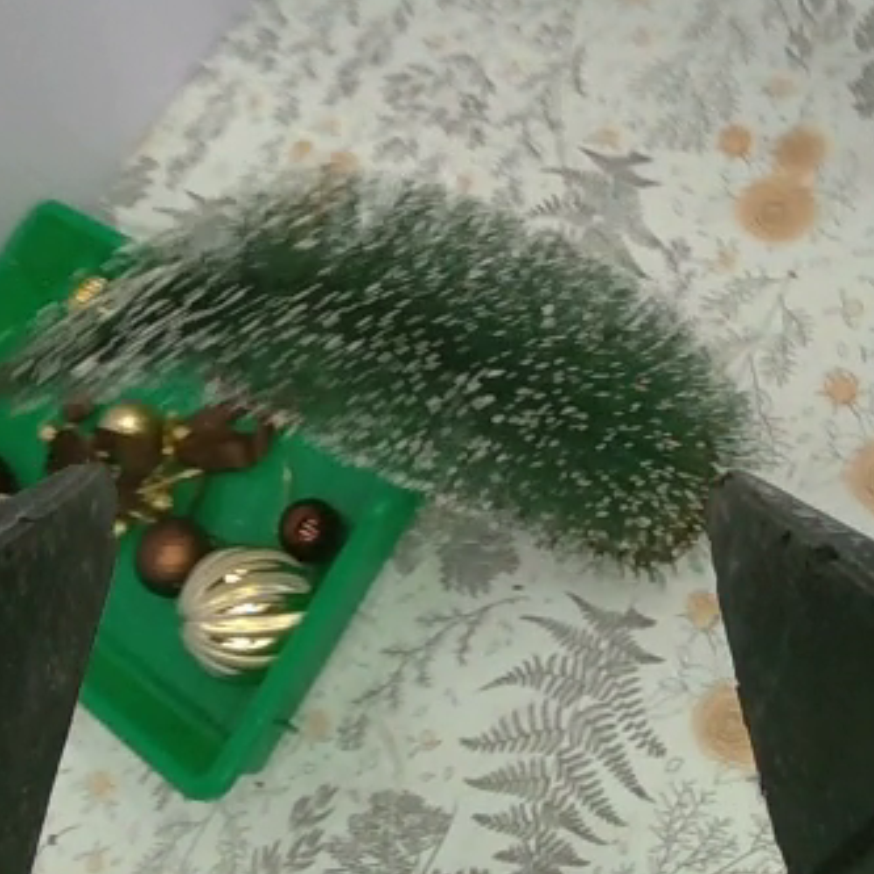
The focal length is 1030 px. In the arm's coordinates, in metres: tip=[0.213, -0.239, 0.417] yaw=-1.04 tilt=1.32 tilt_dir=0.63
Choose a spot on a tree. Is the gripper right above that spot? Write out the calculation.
Tree: pixel (468, 355)
Spot straight below the gripper: (694, 729)
Gap right in the picture ≈ -0.030 m
Gap up in the picture ≈ 0.084 m
Picture right, in the arm's axes = (cos(yaw), sin(yaw)) = (cos(-1.04), sin(-1.04)) = (0.506, -0.862)
Picture up, in the arm's axes = (-sin(yaw), cos(yaw)) = (0.862, 0.506)
Move = gap right × picture right + gap up × picture up = -0.030 × (0.506, -0.862) + 0.084 × (0.862, 0.506) = (0.057, 0.068) m
New position = tip + move = (0.213, -0.239) + (0.057, 0.068) = (0.270, -0.171) m
Length of the move = √(0.057² + 0.068²) = 0.089 m
Lined up (within 0.02 m)? 0.089 ≥ 0.02, so no
